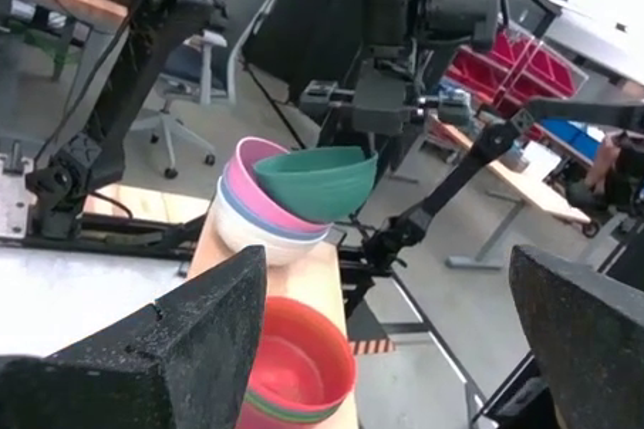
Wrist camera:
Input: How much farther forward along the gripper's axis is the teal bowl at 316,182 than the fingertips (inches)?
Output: 15.4 in
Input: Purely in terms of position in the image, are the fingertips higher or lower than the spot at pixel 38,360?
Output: higher
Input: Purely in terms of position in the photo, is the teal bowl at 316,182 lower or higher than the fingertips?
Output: higher
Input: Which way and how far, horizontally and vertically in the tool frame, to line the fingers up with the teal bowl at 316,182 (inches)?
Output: left 1.9 in, then down 4.6 in
